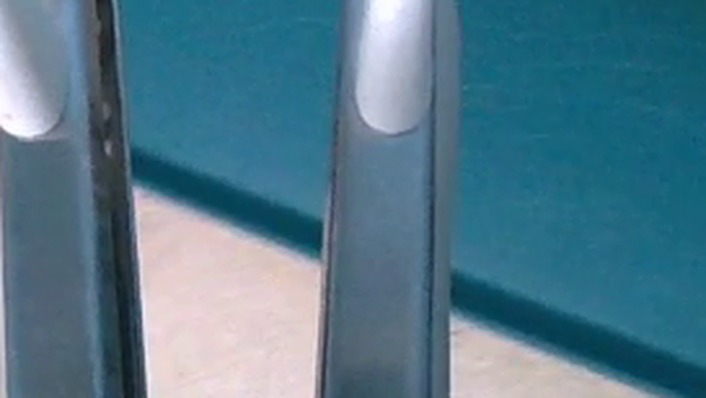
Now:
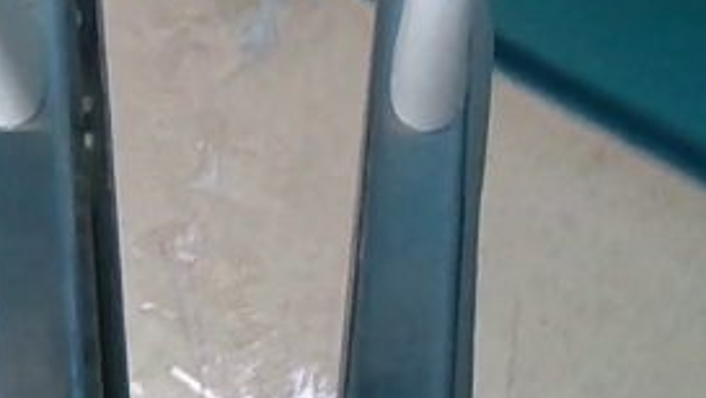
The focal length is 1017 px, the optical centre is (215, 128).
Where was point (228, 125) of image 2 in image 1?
hidden
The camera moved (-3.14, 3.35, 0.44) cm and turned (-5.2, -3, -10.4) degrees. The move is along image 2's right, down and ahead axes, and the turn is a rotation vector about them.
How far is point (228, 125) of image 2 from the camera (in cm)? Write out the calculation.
Same point in image 1: hidden, so can't triangulate
Estimated depth ≈ 29.4 cm
